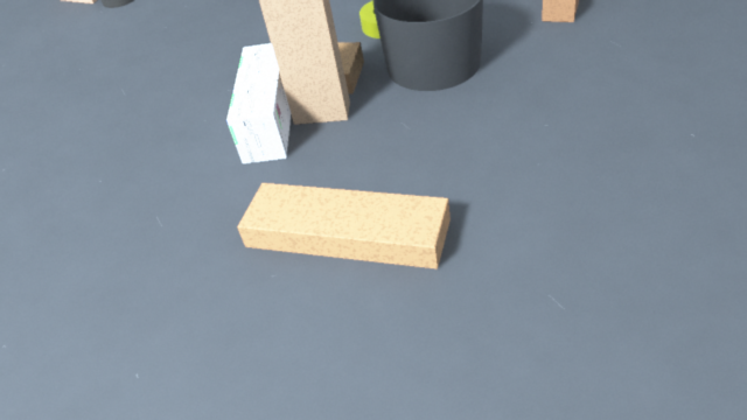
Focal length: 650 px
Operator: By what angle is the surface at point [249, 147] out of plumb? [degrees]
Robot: 0 deg.
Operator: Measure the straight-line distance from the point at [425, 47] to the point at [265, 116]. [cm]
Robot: 17 cm.
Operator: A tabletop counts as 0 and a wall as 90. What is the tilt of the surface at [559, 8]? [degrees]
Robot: 90 deg.
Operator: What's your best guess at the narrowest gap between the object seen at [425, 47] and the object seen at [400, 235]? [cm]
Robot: 17 cm.
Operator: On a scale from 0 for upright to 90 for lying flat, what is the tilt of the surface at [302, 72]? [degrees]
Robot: 0 deg.
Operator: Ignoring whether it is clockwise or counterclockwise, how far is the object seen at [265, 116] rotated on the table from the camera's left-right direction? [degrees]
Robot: 88 deg.
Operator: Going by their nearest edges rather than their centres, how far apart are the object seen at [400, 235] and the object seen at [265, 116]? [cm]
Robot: 6 cm.
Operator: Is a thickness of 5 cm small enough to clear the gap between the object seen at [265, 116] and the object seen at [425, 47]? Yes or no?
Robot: Yes.
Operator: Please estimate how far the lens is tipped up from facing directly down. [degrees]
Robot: 46 deg.
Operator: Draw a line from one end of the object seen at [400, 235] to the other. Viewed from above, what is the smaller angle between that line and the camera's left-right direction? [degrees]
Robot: 15 deg.
